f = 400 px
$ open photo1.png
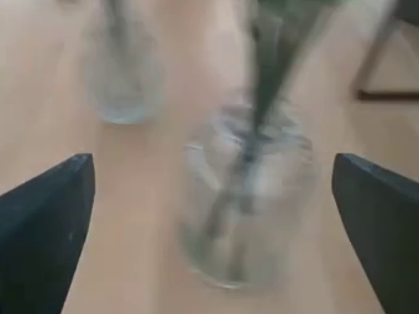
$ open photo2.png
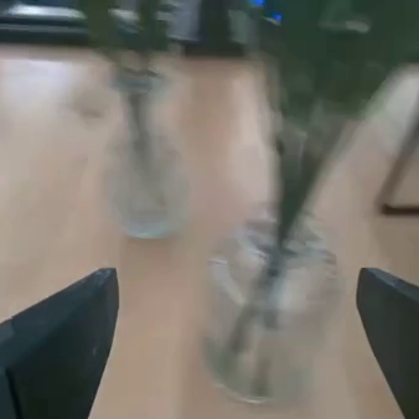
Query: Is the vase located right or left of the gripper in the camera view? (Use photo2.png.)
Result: left
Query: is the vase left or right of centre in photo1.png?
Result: left
